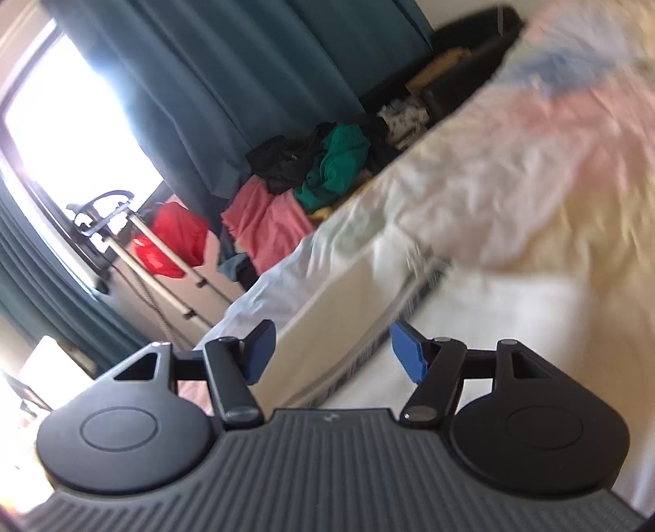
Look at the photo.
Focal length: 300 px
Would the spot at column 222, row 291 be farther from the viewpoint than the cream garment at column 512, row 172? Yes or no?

Yes

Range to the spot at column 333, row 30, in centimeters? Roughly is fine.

120 centimeters

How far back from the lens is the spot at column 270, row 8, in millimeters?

1061 millimeters

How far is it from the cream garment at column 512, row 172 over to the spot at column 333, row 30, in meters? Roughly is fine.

1.35 meters

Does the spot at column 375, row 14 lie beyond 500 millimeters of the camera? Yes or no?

Yes

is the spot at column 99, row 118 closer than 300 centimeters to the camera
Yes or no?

Yes

